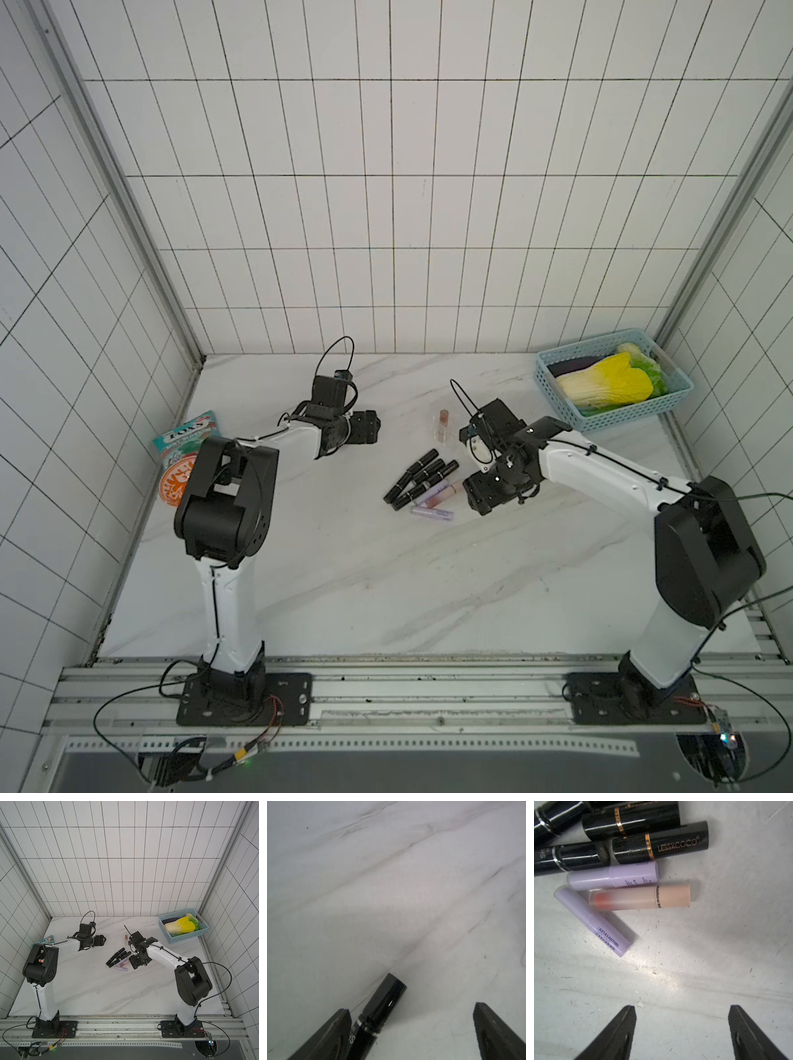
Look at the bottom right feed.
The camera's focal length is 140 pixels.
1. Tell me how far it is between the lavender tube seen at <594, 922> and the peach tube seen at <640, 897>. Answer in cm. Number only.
5.0
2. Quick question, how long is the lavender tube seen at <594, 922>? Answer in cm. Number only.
8.4
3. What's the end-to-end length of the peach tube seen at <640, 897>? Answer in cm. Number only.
9.5
